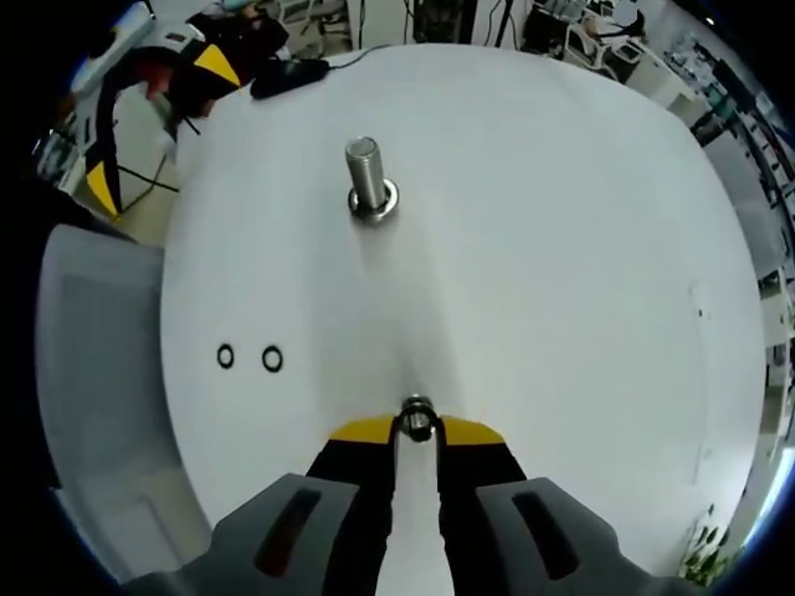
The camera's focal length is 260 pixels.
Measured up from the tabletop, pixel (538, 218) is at 0 millimetres.
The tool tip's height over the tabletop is 35 millimetres.
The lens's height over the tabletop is 171 millimetres.
